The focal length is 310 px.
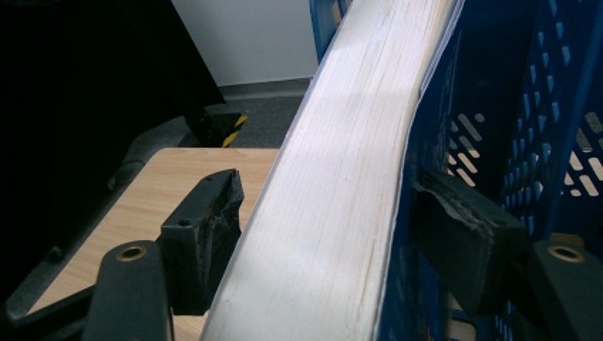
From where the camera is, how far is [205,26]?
154.5 cm

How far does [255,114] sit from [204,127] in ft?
0.910

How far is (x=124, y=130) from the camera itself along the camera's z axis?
1523 mm

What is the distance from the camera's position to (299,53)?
1519 millimetres

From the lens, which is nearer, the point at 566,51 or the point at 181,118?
the point at 566,51

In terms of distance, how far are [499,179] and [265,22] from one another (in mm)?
1425

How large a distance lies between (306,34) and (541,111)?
142.9 centimetres

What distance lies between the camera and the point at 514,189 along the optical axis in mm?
189

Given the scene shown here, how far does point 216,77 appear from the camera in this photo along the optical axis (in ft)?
5.871

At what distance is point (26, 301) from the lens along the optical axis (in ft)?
4.285

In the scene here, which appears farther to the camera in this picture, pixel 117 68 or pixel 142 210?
pixel 117 68

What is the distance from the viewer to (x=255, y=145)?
1498 millimetres

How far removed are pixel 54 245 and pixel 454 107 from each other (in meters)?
1.675

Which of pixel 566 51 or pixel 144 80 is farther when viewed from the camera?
pixel 144 80

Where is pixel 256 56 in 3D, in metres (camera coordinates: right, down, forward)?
(-0.228, -0.595, 1.603)

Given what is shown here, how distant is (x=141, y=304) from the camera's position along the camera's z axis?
0.175ft

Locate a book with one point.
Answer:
[356,142]

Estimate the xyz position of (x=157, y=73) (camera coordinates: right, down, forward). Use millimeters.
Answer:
(-690, -468, 1479)
